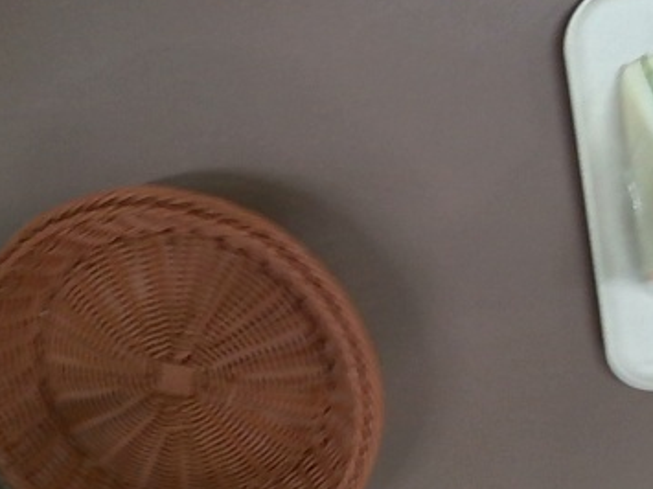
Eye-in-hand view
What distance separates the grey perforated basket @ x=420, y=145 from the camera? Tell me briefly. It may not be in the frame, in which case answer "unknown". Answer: unknown
Along the viewing direction, how far away is pixel x=552, y=162? Tell me briefly. Answer: Pixel x=552, y=162 sits 0.463m from the camera.
Locate the basket and estimate the distance from the camera (metres). It may not be in the frame, in which case answer "unknown". Answer: x=173, y=381, 0.514m
